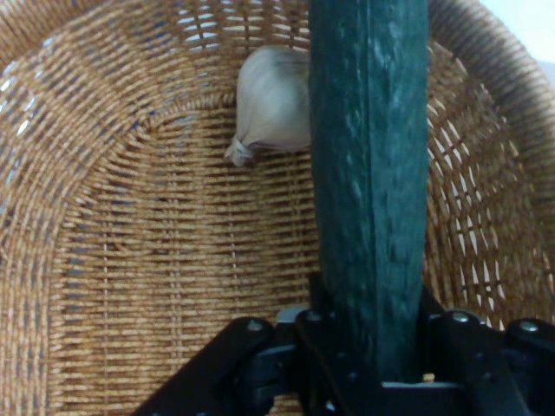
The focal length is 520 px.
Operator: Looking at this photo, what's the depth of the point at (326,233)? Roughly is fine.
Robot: Around 15 centimeters
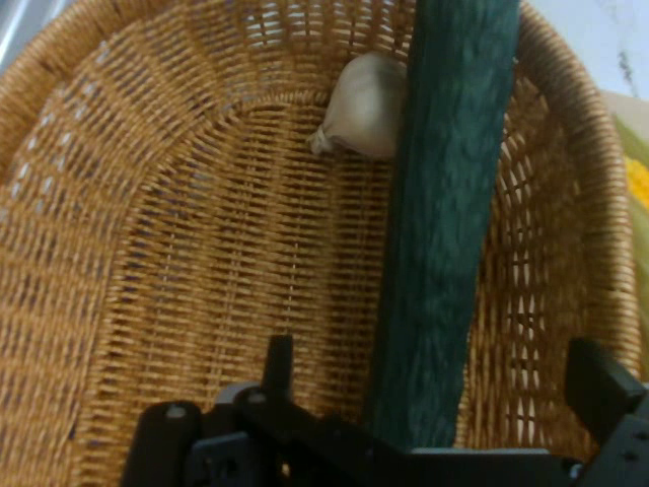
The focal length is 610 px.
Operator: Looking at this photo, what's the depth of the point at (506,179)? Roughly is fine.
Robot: Around 28 centimeters
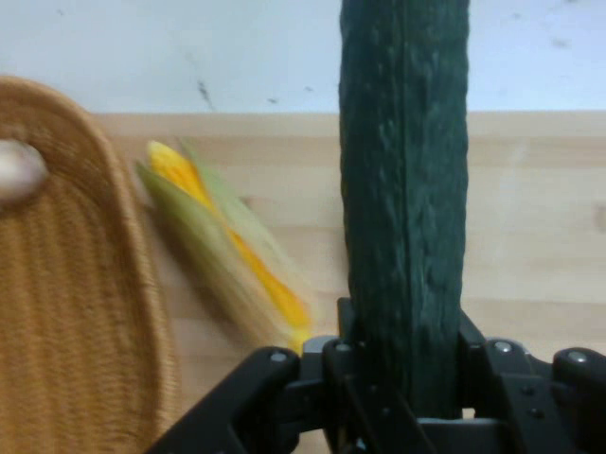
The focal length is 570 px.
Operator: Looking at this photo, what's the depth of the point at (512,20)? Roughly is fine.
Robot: Around 45 centimeters
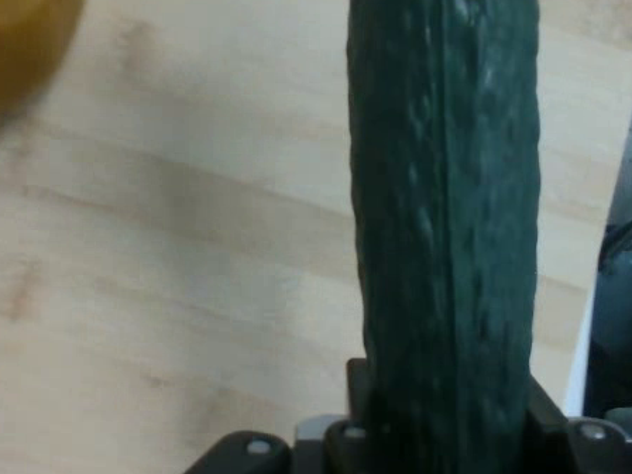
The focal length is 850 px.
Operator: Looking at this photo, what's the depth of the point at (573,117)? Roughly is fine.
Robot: Around 33 centimeters
